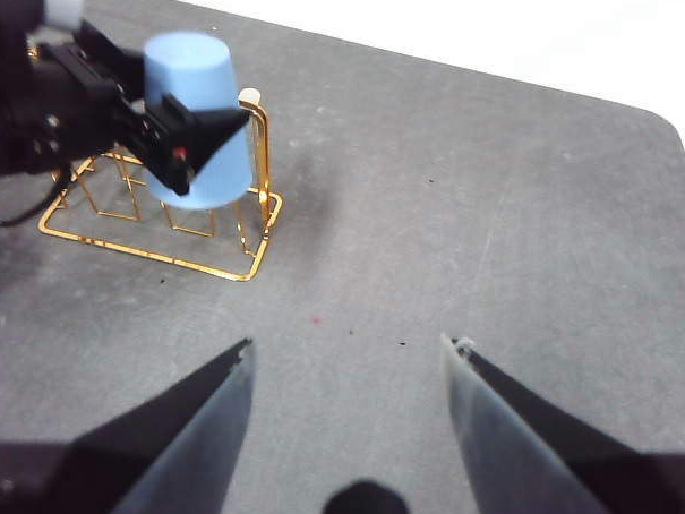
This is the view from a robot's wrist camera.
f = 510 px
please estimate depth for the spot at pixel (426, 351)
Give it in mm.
502

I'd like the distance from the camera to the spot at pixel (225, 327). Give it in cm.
49

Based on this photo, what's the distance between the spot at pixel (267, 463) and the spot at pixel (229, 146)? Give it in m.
0.26

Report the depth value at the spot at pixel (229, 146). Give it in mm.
382

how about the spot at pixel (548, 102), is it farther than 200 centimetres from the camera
No

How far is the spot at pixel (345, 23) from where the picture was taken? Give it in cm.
81

